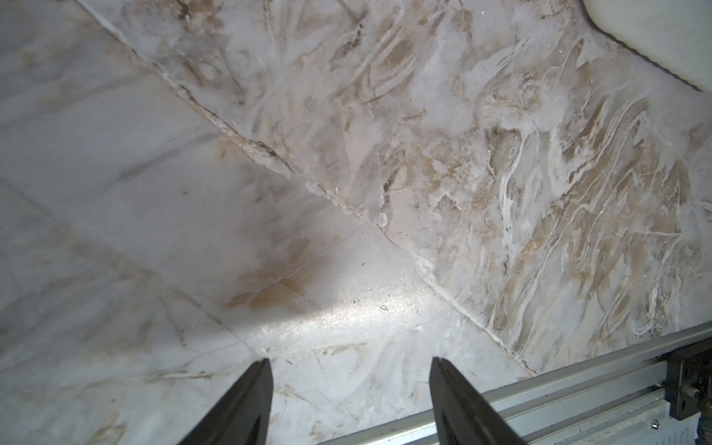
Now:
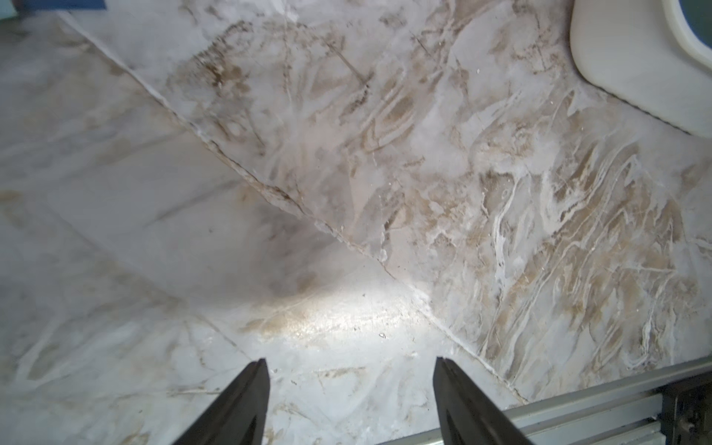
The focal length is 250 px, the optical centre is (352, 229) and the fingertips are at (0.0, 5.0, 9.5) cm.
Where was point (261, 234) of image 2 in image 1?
[245, 196]
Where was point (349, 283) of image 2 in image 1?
[347, 251]
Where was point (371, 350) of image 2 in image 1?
[372, 324]
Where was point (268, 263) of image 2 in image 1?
[254, 229]
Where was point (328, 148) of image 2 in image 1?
[318, 98]
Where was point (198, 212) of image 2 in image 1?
[169, 170]
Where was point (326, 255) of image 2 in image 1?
[320, 220]
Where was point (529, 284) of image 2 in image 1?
[537, 251]
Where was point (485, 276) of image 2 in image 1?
[492, 242]
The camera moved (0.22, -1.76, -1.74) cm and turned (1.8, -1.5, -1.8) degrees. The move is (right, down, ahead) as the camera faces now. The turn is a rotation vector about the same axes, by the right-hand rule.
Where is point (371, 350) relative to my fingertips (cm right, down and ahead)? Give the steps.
In image 1: (372, 324)
Lens distortion: small, but non-square pixels can throw off triangulation
Estimated depth ~ 18.2 cm
Right of the camera ~ 1.4 cm
Down from the camera ~ 8.3 cm
From the fingertips = (right, down, depth) - fingertips = (1.4, 8.3, 18.2) - (0.0, 5.0, 9.5) = (1.4, 3.3, 8.7) cm
Would closing now pinch that exact spot? no
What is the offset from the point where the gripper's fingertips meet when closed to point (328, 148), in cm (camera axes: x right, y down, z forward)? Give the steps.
In image 1: (318, 98)
Lens distortion: small
Corrected for the turn = (318, 98) rotated by (-1.8, 1.5, 1.8) degrees = (329, 107)
Shift in y = 107 - 148 = -41 px
Pixels from centre = 107 - 229 = -122 px
Depth = (focal length * move down - pixels from centre * move ahead) / shift = (250 * (-1.76) - (-122) * (-1.74)) / (-41) = (-440 - 212.28) / (-41) = -652.28 / (-41) = 15.9 cm
Right of the camera ~ -1.5 cm
Down from the camera ~ -4.8 cm
From the fingertips = (right, down, depth) - fingertips = (-1.5, -4.8, 15.9) - (0.0, 5.0, 9.5) = (-1.5, -9.8, 6.4) cm
Would closing now pinch that exact spot? no
